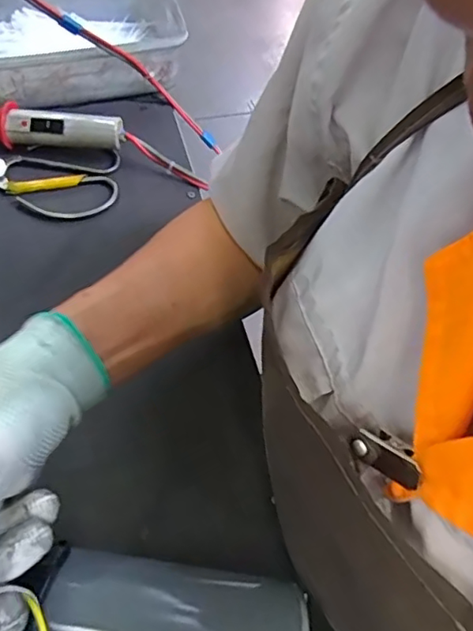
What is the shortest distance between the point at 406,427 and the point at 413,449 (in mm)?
27

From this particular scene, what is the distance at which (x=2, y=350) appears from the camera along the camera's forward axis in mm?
280

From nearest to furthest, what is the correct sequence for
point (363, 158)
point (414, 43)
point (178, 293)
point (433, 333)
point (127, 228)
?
point (433, 333)
point (414, 43)
point (363, 158)
point (178, 293)
point (127, 228)

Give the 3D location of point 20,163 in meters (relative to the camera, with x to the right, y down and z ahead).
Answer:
(-0.200, -0.141, 0.511)

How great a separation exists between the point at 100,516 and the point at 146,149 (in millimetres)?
313

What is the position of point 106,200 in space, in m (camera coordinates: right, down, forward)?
(-0.118, -0.105, 0.507)

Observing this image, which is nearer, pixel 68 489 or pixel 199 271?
pixel 199 271

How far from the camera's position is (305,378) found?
9.84 inches

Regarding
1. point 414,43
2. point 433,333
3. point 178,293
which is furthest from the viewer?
point 178,293

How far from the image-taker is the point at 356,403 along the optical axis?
234 millimetres

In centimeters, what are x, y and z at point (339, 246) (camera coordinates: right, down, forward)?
(4.3, -3.0, 24.2)

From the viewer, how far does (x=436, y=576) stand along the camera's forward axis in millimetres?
193

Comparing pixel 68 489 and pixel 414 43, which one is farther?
pixel 68 489

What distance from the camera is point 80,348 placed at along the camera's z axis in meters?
0.29

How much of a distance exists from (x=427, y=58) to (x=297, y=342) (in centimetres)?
12.5

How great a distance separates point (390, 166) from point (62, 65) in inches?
16.18

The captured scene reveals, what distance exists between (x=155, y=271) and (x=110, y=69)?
0.31 m

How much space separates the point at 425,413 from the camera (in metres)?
0.20

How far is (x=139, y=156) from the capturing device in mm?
533

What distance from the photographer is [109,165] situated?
1.722 ft

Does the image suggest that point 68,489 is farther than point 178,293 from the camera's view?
Yes

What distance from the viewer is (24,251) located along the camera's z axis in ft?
1.55
